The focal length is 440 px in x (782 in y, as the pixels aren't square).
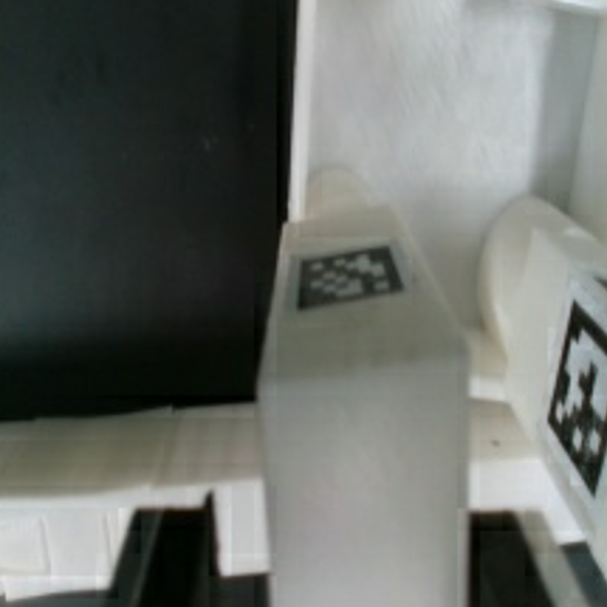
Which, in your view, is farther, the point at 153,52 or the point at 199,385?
the point at 199,385

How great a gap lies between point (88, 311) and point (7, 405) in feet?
0.128

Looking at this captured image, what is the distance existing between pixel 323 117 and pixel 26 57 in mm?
97

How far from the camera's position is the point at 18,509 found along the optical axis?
0.142 metres

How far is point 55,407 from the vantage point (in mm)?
169

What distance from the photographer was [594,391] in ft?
0.357

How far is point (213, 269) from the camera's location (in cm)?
16.1

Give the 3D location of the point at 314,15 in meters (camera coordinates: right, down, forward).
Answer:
(0.004, -0.052, 0.144)

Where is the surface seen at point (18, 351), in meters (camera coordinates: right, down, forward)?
(-0.104, 0.010, 0.164)

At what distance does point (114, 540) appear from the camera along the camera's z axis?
0.476ft

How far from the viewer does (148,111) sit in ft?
0.490

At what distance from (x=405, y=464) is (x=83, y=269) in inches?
5.03

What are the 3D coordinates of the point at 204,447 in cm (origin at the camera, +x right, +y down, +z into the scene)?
(-3.4, 2.8, 15.5)

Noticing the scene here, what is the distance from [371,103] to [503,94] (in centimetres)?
4.6

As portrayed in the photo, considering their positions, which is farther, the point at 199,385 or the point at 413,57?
the point at 199,385

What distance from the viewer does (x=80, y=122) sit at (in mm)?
149

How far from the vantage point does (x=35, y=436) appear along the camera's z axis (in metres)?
0.162

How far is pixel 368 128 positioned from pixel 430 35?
0.026 meters

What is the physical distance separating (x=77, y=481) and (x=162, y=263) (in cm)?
4.9

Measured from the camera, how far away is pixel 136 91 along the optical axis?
0.486 ft
